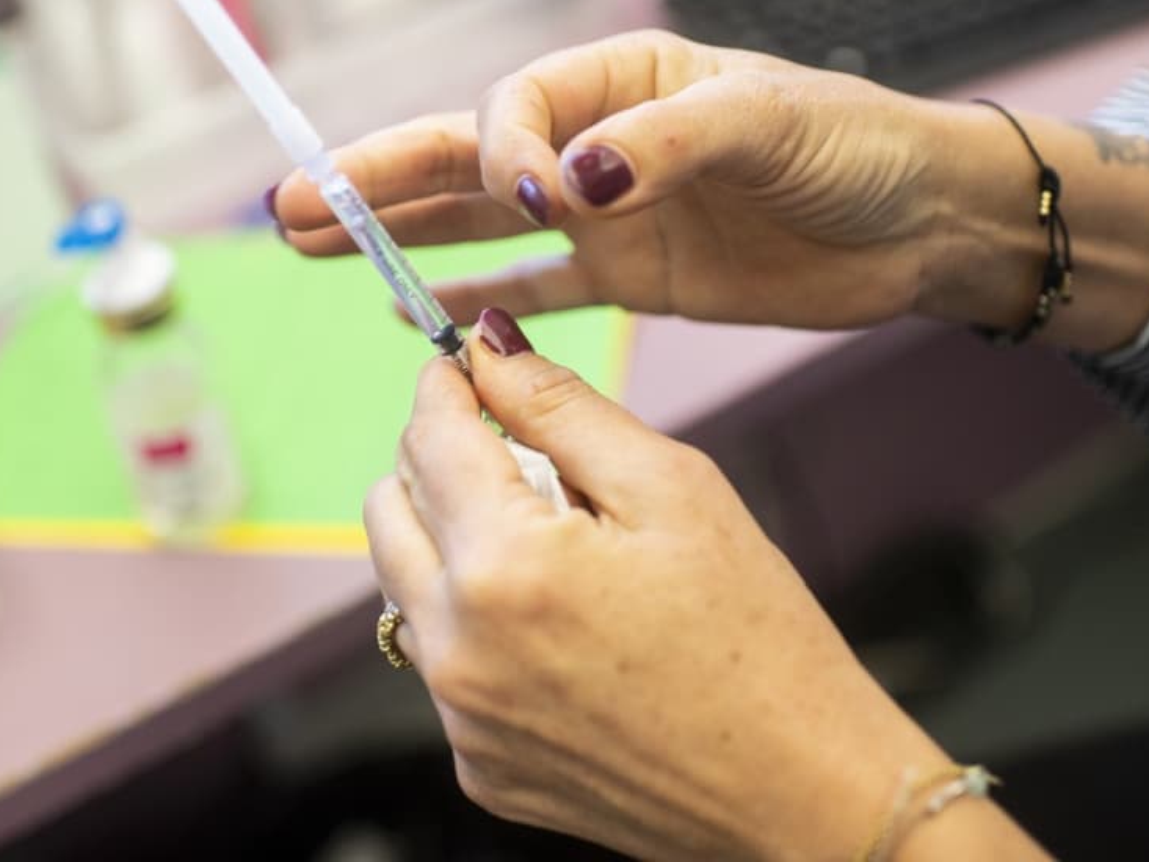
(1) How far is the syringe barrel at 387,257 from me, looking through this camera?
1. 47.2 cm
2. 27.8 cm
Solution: 1
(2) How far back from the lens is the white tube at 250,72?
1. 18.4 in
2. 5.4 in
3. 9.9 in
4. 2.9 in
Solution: 1
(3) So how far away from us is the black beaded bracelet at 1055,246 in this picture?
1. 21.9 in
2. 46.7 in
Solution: 1
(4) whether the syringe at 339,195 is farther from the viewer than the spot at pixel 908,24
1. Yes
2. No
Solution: 2
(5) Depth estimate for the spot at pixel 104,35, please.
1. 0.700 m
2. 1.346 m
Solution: 1
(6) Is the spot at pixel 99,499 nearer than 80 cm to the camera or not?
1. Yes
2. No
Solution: 1
